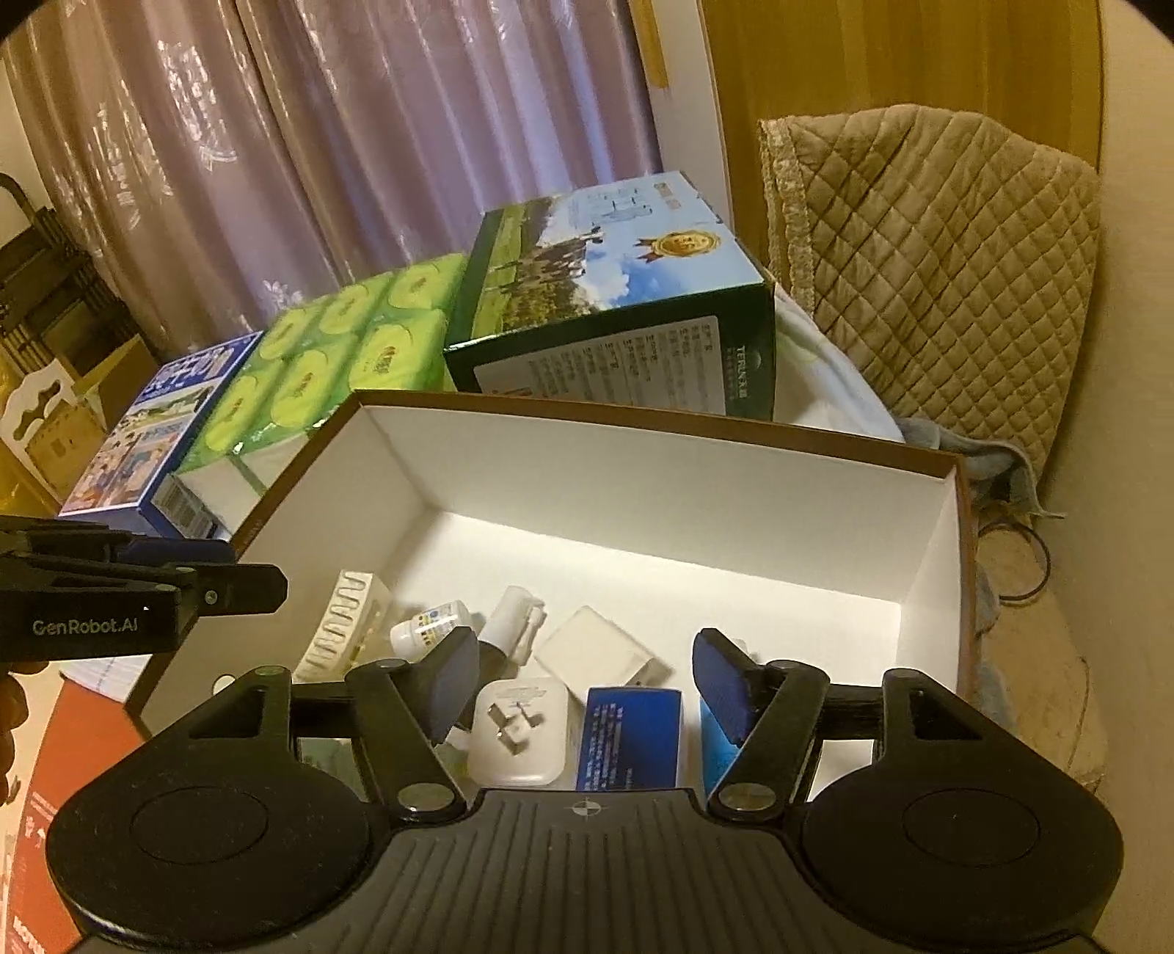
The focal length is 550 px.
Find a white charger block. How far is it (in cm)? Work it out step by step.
Location: (588, 650)
Edge pixels: (569, 688), (623, 630)
Size in the image = √((623 - 569)² + (688 - 630)²) = 79 px
Actual size ≈ 4.0 cm
Depth = focal length × actual size / size in the image = 550 × 4.0 / 79 = 27.8 cm
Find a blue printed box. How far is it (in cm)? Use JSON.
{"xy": [629, 750], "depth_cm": 19.6}
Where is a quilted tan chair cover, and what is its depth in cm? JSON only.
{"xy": [935, 240], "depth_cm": 39.8}
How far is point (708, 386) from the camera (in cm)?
34.1
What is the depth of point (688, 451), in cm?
24.9
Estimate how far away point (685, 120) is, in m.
0.586
